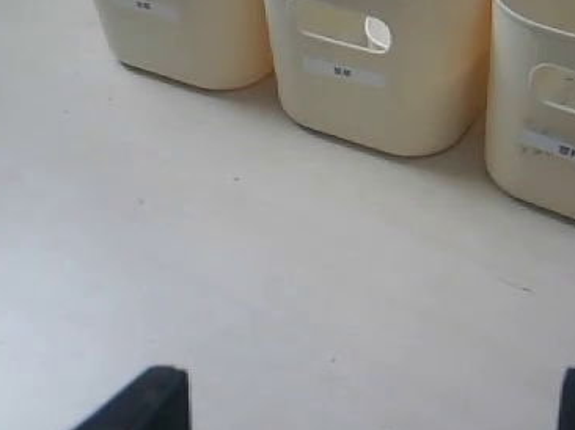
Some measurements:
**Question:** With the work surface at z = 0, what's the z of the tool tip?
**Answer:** 25.1 cm.

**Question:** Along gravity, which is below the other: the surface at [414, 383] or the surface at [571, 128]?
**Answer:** The surface at [414, 383].

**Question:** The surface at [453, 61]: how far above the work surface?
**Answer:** 8.6 cm.

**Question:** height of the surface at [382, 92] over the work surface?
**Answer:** 6.0 cm.

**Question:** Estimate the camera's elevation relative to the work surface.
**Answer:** 35.5 cm.

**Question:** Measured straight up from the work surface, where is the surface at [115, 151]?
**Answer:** 0.0 cm.

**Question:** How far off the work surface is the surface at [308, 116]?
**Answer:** 1.6 cm.

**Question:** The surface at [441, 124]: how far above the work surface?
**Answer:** 3.3 cm.

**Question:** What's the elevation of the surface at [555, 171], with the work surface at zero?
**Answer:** 4.1 cm.

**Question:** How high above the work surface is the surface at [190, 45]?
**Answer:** 4.3 cm.

